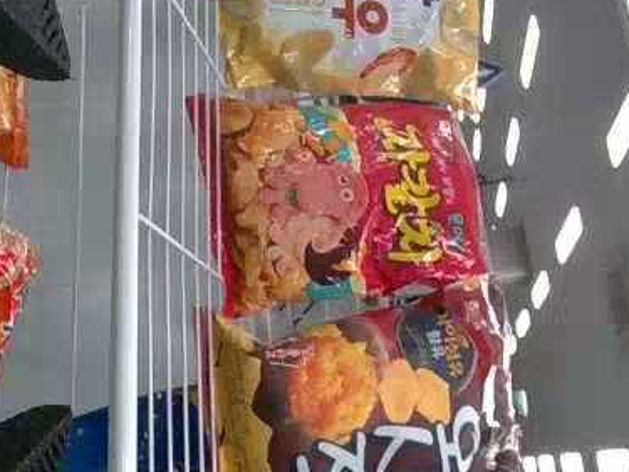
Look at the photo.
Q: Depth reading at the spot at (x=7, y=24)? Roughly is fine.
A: 13 cm
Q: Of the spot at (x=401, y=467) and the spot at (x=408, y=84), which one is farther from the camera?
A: The spot at (x=408, y=84)
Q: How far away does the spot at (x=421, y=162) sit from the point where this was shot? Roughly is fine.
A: 53 cm
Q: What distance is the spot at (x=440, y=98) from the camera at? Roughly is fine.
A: 58 cm
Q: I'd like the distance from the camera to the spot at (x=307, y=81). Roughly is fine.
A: 54 cm
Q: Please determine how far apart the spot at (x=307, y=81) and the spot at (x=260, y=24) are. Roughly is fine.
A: 6 cm
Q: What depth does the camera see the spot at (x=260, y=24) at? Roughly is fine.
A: 52 cm
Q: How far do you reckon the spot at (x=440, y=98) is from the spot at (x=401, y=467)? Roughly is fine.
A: 31 cm
